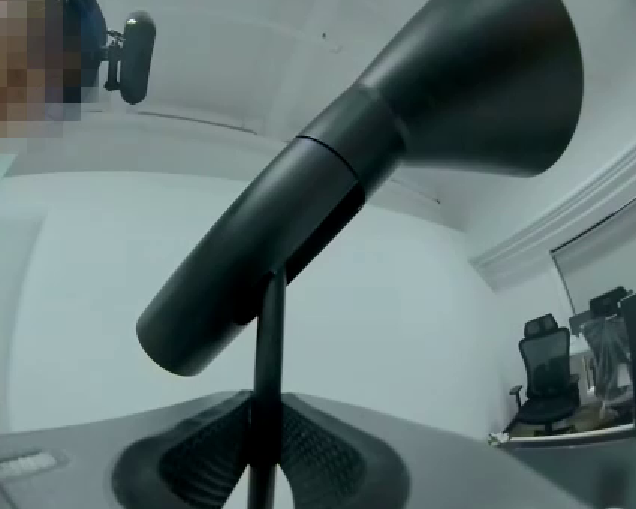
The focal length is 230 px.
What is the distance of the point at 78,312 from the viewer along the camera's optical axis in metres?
0.601

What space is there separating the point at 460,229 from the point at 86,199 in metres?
3.993

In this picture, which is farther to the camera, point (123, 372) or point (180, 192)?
point (180, 192)

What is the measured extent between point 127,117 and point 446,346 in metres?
3.387

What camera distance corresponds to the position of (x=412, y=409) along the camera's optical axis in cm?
128.3

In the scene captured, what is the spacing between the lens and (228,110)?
1.982 m

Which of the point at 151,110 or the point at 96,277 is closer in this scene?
the point at 96,277

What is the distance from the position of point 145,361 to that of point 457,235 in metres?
3.392

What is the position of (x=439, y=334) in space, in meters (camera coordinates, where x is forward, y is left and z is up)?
(1.744, -1.006, -0.615)

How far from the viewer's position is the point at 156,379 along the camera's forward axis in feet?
2.220

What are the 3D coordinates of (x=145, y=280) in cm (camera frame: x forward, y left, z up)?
(84.6, 78.9, -10.7)

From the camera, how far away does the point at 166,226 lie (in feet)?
3.385

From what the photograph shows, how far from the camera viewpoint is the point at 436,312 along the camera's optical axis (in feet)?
6.090

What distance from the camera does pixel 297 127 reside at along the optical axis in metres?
2.323

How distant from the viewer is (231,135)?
1945mm

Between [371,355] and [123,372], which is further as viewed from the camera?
[371,355]

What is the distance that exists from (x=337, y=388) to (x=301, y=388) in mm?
217

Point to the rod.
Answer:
[261, 415]

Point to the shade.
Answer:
[407,130]
